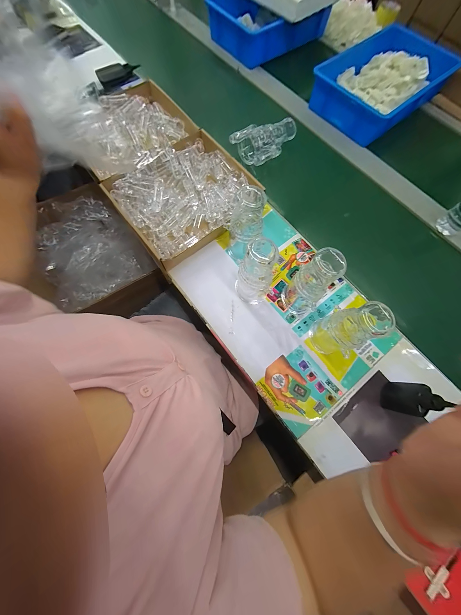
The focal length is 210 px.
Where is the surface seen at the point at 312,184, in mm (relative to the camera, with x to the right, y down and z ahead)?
(311, -468, 787)

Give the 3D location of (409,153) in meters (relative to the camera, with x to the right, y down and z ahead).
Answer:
(0.694, -0.599, 0.804)

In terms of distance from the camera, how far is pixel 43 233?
639 mm

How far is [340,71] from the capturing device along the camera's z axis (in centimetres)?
67.4

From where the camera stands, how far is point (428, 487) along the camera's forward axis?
140 mm

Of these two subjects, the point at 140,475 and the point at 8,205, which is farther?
the point at 8,205

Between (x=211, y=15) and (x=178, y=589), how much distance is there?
1.41 metres

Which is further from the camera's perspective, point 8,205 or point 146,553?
point 8,205

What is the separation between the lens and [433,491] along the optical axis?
136 mm

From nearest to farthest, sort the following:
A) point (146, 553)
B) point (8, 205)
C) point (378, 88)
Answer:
point (146, 553) < point (8, 205) < point (378, 88)

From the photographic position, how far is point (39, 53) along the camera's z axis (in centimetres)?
69.7

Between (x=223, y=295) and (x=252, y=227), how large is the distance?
173mm

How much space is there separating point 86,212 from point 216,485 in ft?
2.62

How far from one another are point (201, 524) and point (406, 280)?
3.058 ft

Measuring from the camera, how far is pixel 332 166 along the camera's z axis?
2.383 feet

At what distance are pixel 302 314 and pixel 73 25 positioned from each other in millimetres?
1355

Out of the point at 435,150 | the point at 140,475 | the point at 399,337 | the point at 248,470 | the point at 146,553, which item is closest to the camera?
the point at 146,553

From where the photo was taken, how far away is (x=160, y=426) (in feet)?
0.79

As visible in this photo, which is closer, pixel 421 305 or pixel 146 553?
pixel 146 553

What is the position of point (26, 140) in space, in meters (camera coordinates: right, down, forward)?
(-0.284, -0.233, 0.288)

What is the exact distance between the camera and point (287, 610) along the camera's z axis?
19.3cm

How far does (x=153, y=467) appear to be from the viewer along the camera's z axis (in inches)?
8.23

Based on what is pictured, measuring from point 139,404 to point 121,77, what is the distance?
1.05 metres
